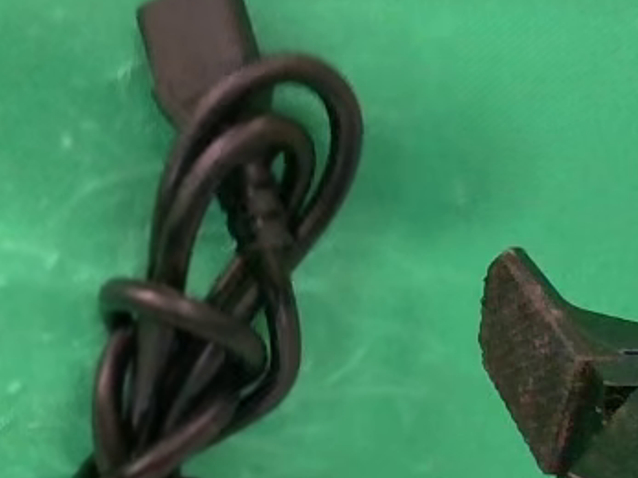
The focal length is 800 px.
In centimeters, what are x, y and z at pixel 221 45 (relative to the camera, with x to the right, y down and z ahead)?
(-2.8, -5.5, 22.5)

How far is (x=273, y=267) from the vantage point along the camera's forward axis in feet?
0.739

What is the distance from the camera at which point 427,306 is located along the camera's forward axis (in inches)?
10.80

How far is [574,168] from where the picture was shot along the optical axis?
10.80 inches

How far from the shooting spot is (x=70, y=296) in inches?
9.87

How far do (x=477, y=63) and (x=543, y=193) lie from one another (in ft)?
0.157

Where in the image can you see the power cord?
(206, 315)

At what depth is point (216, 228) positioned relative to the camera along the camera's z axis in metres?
0.253

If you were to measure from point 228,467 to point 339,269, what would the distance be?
0.254 feet

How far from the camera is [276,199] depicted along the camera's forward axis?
22.6 centimetres

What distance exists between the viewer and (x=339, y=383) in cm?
27.4

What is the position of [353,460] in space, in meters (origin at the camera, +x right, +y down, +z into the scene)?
(0.011, 0.076, 0.280)

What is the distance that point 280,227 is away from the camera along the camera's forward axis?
227 mm

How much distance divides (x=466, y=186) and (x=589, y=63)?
0.054 m

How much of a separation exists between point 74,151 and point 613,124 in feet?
0.563
